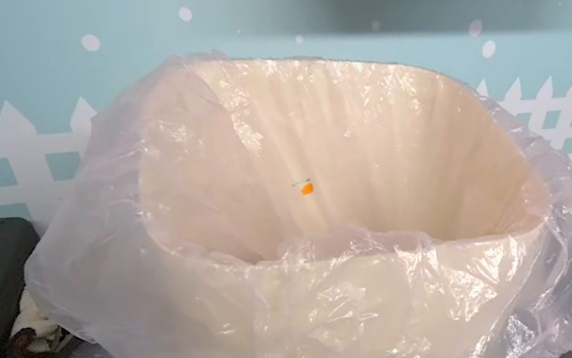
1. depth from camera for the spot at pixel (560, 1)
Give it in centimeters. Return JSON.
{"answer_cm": 62.8}
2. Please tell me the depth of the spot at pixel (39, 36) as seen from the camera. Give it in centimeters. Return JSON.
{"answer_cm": 53.0}
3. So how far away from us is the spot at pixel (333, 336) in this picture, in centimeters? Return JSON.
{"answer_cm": 18.3}
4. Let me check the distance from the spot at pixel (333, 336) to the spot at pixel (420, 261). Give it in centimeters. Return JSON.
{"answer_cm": 4.4}
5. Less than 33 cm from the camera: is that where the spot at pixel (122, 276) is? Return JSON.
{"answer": true}
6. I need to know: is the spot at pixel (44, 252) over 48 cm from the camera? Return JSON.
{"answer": false}
